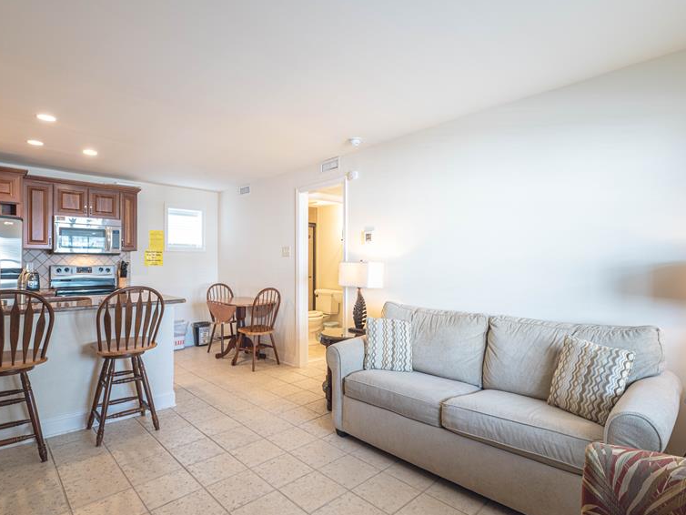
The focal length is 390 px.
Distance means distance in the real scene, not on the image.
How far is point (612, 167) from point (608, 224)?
0.35m

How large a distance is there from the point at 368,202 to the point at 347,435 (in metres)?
2.12

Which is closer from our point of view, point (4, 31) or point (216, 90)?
point (4, 31)

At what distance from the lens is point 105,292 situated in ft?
16.2

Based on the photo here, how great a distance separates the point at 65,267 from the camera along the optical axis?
4.75m

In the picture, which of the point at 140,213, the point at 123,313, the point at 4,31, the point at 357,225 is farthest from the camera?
the point at 140,213

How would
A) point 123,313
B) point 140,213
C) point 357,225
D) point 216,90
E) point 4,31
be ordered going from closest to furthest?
point 4,31 → point 216,90 → point 123,313 → point 357,225 → point 140,213

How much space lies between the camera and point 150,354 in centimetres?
330

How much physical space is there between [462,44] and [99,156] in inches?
153

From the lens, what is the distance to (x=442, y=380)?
2.68 m

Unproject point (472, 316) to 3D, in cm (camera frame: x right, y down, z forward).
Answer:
(96, 44, 290)

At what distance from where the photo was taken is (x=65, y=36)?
1.98 meters

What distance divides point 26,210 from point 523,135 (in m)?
5.07

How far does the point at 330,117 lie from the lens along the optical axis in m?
3.10

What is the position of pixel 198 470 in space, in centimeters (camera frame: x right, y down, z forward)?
(-89, 132, 240)

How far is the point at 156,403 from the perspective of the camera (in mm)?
3322

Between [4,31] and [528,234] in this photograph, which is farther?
[528,234]

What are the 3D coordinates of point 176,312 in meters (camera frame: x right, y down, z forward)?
(-2.44, 0.81, 5.71)

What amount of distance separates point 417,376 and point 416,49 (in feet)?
6.78

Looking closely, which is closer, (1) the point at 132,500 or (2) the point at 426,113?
(1) the point at 132,500

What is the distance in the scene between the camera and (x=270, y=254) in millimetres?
5113

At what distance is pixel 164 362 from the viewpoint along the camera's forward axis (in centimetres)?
337

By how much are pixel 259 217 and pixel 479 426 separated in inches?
157
